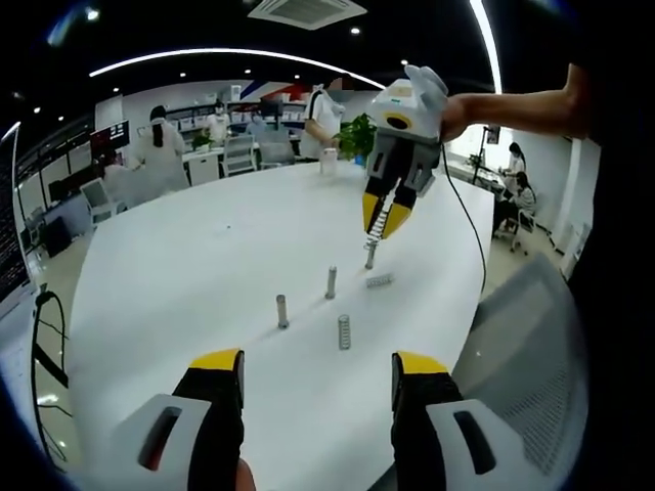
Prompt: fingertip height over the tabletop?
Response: Approximately 0.138 meters.

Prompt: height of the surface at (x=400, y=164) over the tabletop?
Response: Approximately 0.217 meters.

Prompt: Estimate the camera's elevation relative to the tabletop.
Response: Approximately 0.251 meters.

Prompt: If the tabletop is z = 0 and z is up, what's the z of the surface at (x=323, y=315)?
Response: Approximately 0.000 meters.

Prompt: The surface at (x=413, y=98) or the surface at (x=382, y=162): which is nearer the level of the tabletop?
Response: The surface at (x=382, y=162).

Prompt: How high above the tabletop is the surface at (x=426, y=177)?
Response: Approximately 0.212 meters.

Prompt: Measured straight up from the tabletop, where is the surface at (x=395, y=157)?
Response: Approximately 0.225 meters.

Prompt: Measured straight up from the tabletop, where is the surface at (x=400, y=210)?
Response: Approximately 0.170 meters.

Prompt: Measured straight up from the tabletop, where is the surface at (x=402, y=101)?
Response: Approximately 0.289 meters.

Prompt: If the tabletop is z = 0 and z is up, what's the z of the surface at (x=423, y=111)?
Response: Approximately 0.282 meters.

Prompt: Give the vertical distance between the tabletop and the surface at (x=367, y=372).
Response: Approximately 0.000 meters.

